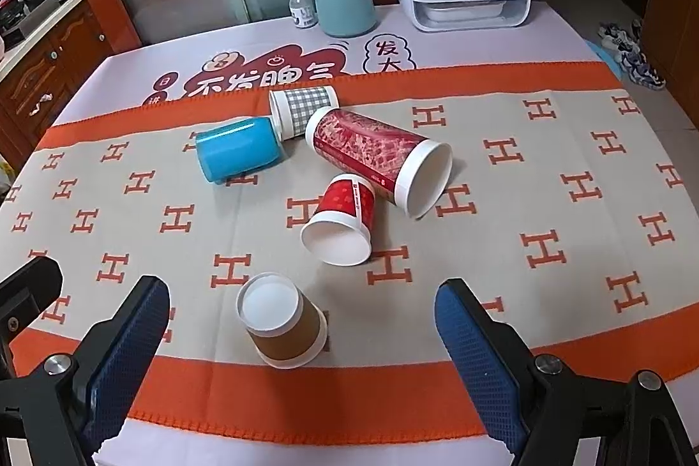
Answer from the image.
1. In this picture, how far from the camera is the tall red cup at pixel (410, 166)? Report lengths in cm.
Approximately 38.6 centimeters.
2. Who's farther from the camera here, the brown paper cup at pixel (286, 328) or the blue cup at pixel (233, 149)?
The blue cup is further.
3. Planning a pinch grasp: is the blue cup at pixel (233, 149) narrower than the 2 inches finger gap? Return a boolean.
False
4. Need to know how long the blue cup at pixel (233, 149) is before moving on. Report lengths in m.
It measures roughly 0.107 meters.
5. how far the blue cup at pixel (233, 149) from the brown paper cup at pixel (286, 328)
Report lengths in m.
About 0.269 meters, straight-line.
